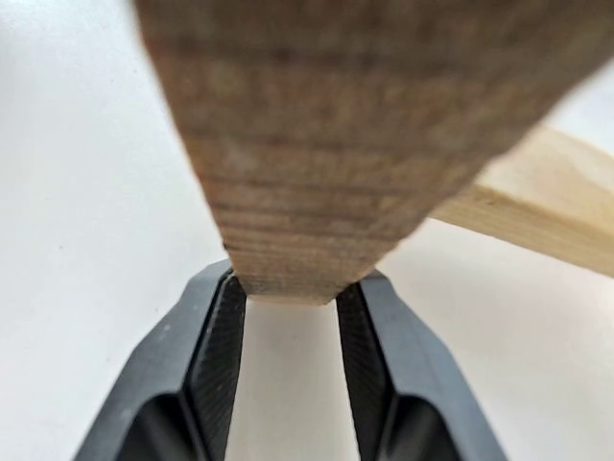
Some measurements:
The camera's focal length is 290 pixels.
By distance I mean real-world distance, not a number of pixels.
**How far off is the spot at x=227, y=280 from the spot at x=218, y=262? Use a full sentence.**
A string stretched from the spot at x=218, y=262 to the spot at x=227, y=280 would measure 0.8 cm.

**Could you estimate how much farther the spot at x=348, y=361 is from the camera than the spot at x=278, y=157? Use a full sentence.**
Compared with the spot at x=278, y=157, the spot at x=348, y=361 is farther from the lens by 3.2 cm.

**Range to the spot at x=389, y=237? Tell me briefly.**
The spot at x=389, y=237 sits 5.7 cm from the camera.

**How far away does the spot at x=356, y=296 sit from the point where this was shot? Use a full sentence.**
Relative to the camera, the spot at x=356, y=296 sits at a depth of 7.0 cm.

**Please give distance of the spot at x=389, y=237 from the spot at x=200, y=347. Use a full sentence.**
The spot at x=200, y=347 lies at a distance from the spot at x=389, y=237 of about 4.4 cm.

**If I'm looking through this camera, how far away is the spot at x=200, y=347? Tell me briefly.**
The depth at the spot at x=200, y=347 is 5.9 cm.

